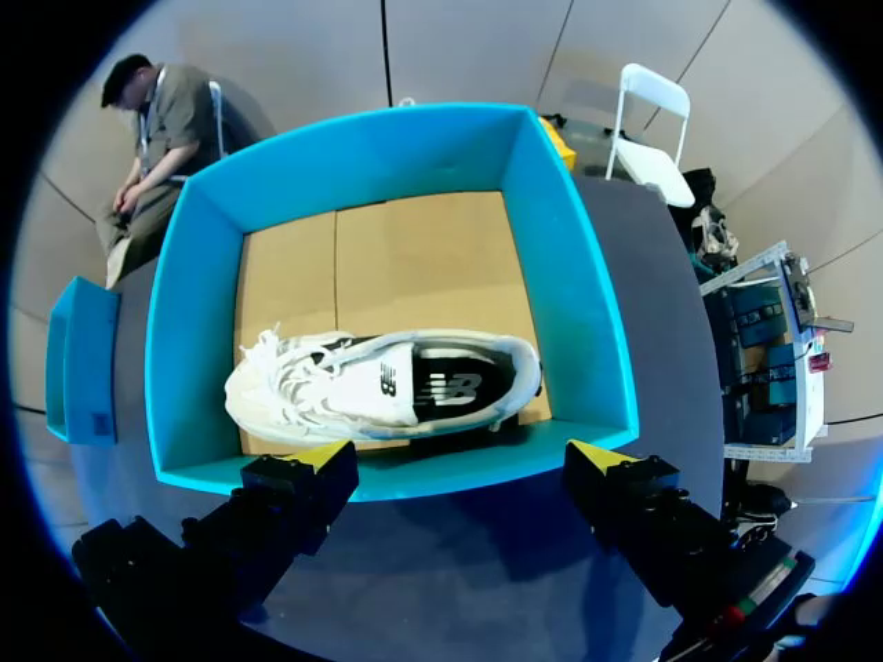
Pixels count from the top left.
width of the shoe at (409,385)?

The shoe at (409,385) measures 2.7 inches across.

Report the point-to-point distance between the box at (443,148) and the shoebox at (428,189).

A string stretched from the box at (443,148) to the shoebox at (428,189) would measure 2.7 inches.

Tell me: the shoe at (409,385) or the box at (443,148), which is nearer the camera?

In this photo, of the shoe at (409,385) and the box at (443,148), the one closer to the camera is the shoe.

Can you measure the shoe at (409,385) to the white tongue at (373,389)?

The distance of the shoe at (409,385) from the white tongue at (373,389) is about 1.0 inches.

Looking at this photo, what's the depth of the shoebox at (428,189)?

Judging by eye, the shoebox at (428,189) is 12.5 inches from the camera.

